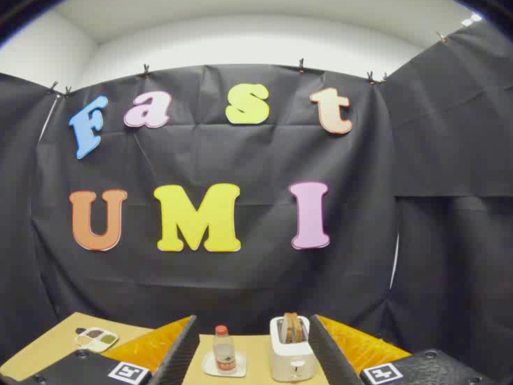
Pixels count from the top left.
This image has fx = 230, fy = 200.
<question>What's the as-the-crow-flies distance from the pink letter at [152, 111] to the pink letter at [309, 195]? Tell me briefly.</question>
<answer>roughly 85.3 cm</answer>
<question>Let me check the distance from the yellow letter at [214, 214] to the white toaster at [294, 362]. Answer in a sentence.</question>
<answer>My estimate is 67.9 cm.</answer>
